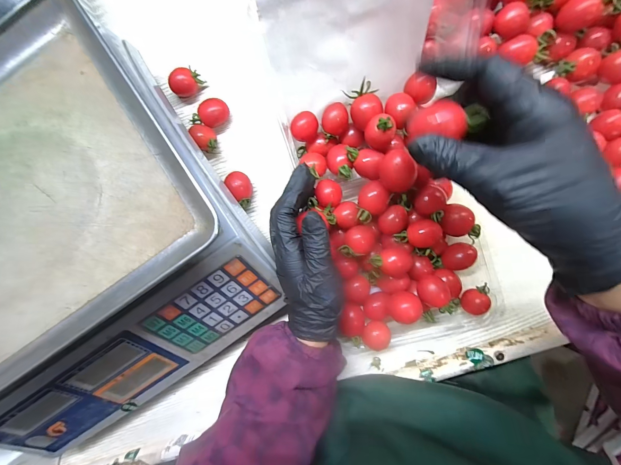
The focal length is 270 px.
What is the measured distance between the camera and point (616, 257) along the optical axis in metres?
0.133

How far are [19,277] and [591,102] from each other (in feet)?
1.755

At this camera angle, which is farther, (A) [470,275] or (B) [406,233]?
(A) [470,275]

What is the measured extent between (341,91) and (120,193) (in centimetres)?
21.4

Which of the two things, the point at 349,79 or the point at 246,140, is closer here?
the point at 349,79

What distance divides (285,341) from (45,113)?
26.2 centimetres

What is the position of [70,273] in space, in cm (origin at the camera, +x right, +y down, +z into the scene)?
(-18.7, 3.2, 21.0)

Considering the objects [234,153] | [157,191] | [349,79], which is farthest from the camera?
[234,153]

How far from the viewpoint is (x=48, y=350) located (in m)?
0.205

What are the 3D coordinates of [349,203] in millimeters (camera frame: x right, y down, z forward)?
(37, -28, 261)

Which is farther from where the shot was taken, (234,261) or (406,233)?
(406,233)

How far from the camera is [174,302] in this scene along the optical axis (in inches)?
9.37

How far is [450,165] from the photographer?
156mm

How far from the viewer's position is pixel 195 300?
0.243 metres

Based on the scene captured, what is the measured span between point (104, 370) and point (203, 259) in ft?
0.528

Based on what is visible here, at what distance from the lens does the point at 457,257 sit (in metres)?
0.269

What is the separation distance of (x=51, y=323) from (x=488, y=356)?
1.276 feet

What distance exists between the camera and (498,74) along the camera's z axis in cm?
14.1

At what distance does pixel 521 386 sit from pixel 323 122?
0.378 meters

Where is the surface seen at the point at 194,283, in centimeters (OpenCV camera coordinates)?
(-10.1, 4.4, 23.3)

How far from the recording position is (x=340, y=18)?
0.714 feet

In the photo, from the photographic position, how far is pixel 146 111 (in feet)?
0.627

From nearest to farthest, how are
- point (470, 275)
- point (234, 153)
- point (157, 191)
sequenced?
point (157, 191)
point (470, 275)
point (234, 153)
